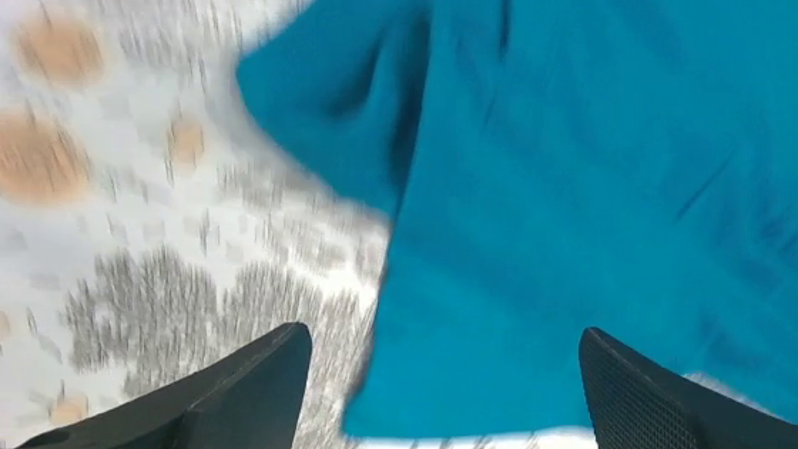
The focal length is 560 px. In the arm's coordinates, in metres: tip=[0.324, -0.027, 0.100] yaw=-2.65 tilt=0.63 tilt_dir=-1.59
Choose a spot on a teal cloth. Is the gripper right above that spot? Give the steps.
Teal cloth: pixel (631, 130)
Spot straight below the gripper: (369, 243)
Offset right in the image ≈ 0.119 m
Offset up in the image ≈ 0.043 m
Image right, in the arm's axes = (cos(yaw), sin(yaw)) = (cos(-2.65), sin(-2.65)) = (-0.882, -0.472)
Image up, in the arm's axes = (-sin(yaw), cos(yaw)) = (0.472, -0.882)
Move = offset right · image right + offset up · image up = 0.119 · (-0.882, -0.472) + 0.043 · (0.472, -0.882) = (-0.085, -0.094) m
Goal = tip + move = (0.324, -0.027) + (-0.085, -0.094) = (0.239, -0.121) m
Distance to move = √((-0.085)² + (-0.094)²) = 0.127 m
Lined up (within 0.02 m)? 0.127 ≥ 0.02, so no
